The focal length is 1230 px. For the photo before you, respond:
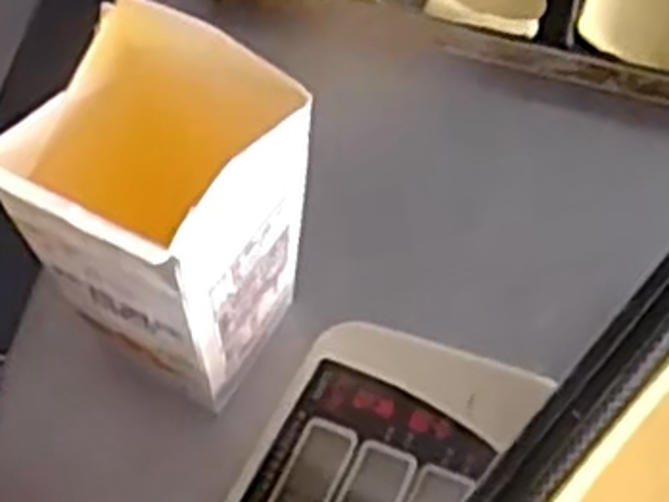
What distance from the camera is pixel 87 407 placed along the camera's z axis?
0.630 m

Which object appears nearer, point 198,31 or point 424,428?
point 198,31

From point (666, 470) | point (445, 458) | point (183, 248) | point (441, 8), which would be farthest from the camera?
point (441, 8)

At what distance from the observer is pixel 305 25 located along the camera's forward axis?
2.167 ft

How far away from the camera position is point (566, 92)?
0.666 m

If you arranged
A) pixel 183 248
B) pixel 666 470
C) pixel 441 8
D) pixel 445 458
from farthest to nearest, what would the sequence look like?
1. pixel 441 8
2. pixel 445 458
3. pixel 666 470
4. pixel 183 248

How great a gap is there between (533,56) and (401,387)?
0.204 meters

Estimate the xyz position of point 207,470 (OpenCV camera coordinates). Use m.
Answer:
(-0.066, 0.114, 0.647)

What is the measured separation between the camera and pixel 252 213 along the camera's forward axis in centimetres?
42.7

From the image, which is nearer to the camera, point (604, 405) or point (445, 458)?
point (604, 405)

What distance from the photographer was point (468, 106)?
2.200 feet

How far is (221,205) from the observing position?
38.7 centimetres

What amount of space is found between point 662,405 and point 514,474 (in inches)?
2.50

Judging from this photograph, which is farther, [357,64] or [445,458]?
[357,64]

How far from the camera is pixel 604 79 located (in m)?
0.655

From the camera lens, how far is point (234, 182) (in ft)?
1.267

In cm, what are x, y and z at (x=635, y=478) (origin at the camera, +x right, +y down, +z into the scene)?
(11.1, 8.3, 45.6)

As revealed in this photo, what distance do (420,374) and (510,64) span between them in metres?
0.193

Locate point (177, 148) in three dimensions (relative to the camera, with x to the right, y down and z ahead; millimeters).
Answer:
(-55, -36, 431)

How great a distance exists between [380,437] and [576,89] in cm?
23.3

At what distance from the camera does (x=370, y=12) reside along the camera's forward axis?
650 mm

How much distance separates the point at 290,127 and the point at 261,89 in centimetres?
1.6

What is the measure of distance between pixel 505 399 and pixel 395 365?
5.6cm
